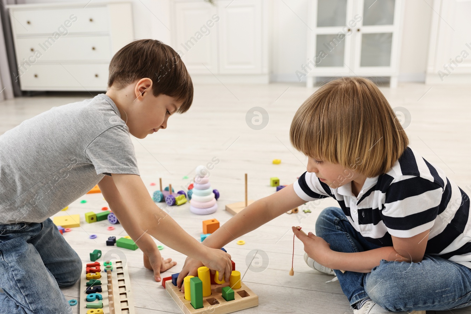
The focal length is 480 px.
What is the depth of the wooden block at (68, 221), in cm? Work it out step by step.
Opposite edges: (53, 222), (79, 219)
Physical size ≈ 7.8 cm
Size in pixels = √((79 - 53)² + (222 - 219)²) = 26 px
Distance from the camera = focal length · physical size / size in pixels = 480 · 7.8 / 26 = 144.0 cm
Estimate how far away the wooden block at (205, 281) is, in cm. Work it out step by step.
Opposite edges: (203, 266), (205, 296)
Physical size ≈ 6.1 cm
Size in pixels = √((205 - 203)² + (296 - 266)²) = 30 px
Distance from the camera = focal length · physical size / size in pixels = 480 · 6.1 / 30 = 97.6 cm
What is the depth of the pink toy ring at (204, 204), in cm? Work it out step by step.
Opposite edges: (190, 203), (215, 203)
Physical size ≈ 7.7 cm
Size in pixels = 215 - 190 = 25 px
Distance from the camera = focal length · physical size / size in pixels = 480 · 7.7 / 25 = 147.8 cm
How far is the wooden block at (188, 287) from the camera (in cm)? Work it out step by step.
Opposite edges: (190, 275), (185, 299)
Physical size ≈ 4.9 cm
Size in pixels = √((190 - 185)² + (299 - 275)²) = 25 px
Distance from the camera = focal length · physical size / size in pixels = 480 · 4.9 / 25 = 94.1 cm
